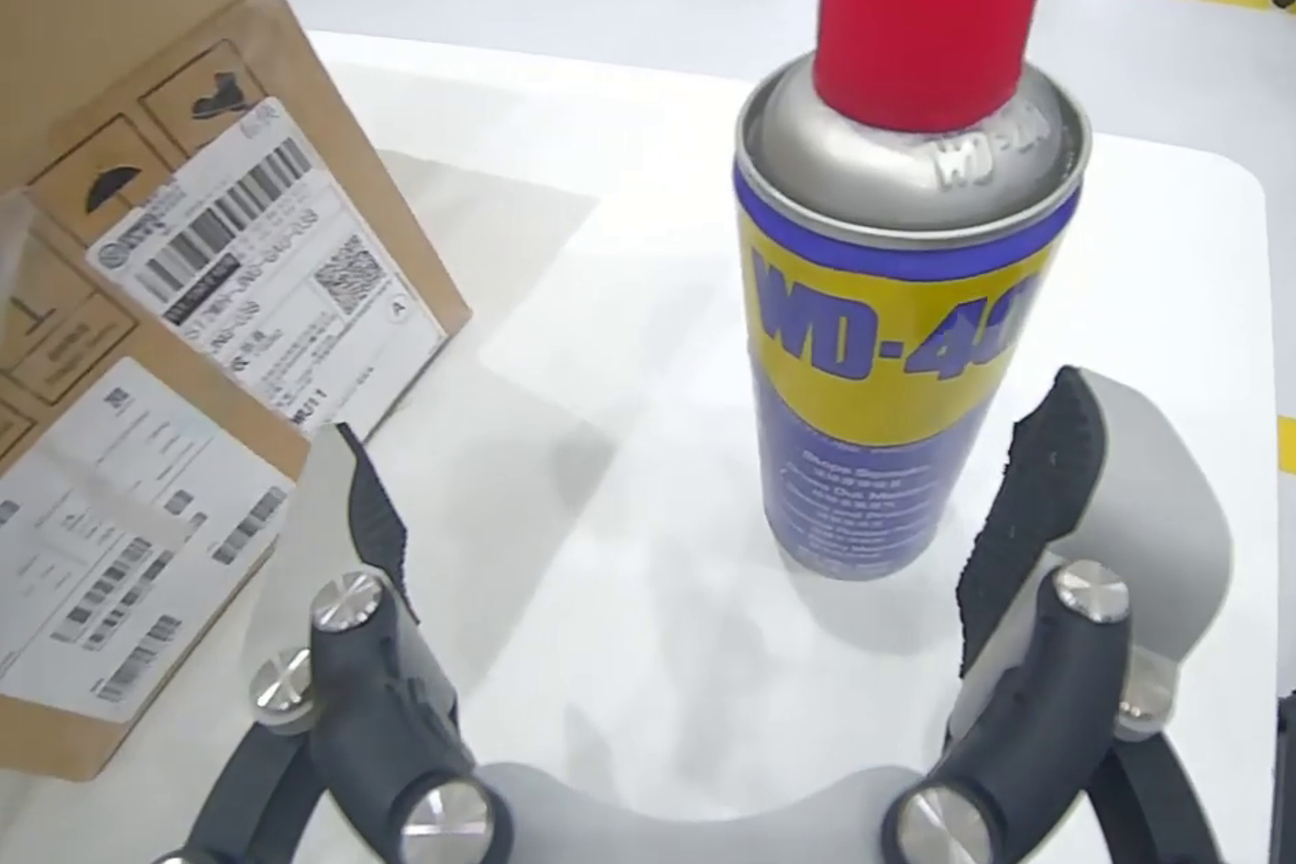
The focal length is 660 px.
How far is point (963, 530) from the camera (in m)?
0.230
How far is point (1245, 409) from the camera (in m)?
0.243
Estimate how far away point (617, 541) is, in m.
0.247
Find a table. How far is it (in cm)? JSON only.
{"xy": [554, 306], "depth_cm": 32.0}
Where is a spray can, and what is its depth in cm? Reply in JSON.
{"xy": [905, 291], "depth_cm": 11.2}
